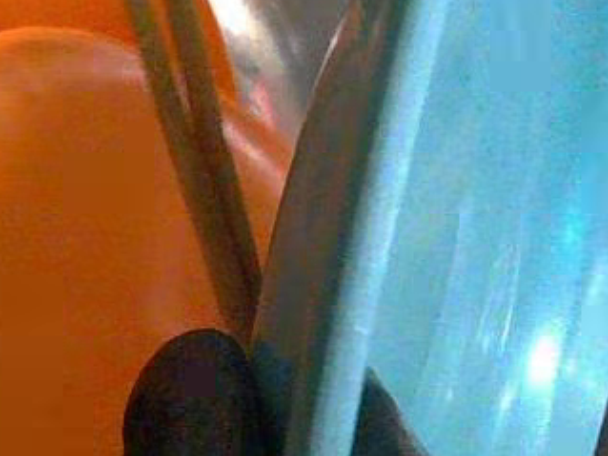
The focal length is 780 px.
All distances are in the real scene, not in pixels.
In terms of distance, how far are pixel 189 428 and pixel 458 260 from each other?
0.12 meters

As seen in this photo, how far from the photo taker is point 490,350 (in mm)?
198

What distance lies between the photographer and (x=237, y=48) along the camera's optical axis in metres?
0.34

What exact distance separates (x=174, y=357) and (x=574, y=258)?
0.528ft

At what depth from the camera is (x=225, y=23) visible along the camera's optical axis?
330mm

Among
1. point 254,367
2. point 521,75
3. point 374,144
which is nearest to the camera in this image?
point 374,144

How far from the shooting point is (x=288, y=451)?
63 millimetres

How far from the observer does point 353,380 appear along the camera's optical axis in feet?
0.21

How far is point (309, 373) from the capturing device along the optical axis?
6.3 centimetres

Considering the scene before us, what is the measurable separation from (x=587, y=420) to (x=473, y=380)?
0.05m

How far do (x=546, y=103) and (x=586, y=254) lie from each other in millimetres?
51

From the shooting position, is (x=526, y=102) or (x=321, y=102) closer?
(x=321, y=102)

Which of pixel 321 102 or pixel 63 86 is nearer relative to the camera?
pixel 321 102

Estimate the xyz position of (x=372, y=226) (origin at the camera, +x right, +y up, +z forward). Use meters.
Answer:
(0.005, 0.000, 0.061)

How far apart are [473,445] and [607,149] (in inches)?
3.25

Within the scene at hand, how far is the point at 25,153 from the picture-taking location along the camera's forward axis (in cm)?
18.5

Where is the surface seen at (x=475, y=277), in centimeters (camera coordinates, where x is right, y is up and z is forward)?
(4.0, -1.2, 18.9)

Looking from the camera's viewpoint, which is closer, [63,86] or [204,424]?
[204,424]

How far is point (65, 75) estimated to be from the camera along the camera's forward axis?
201mm

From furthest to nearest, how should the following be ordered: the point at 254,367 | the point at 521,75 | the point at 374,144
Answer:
the point at 521,75, the point at 254,367, the point at 374,144

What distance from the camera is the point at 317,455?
6.2cm

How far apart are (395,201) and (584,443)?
7.37 inches

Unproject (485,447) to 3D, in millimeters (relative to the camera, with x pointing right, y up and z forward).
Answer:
(46, -57, 201)
